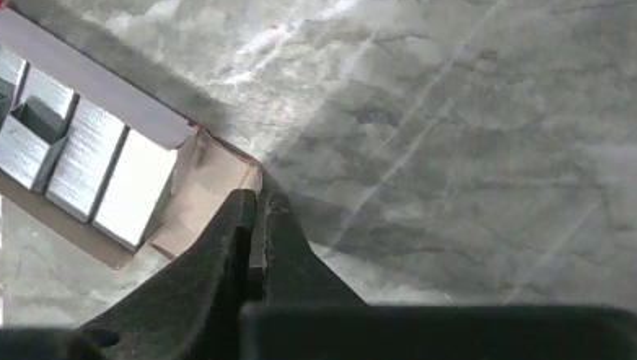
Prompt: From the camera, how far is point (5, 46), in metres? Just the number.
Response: 0.144

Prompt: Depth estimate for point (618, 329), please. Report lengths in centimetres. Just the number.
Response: 3.5

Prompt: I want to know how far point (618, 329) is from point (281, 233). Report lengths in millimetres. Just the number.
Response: 82

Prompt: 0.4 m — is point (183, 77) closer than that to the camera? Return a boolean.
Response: true

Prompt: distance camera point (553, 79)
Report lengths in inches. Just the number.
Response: 4.9

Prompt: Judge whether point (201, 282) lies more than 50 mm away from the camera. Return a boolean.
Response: true

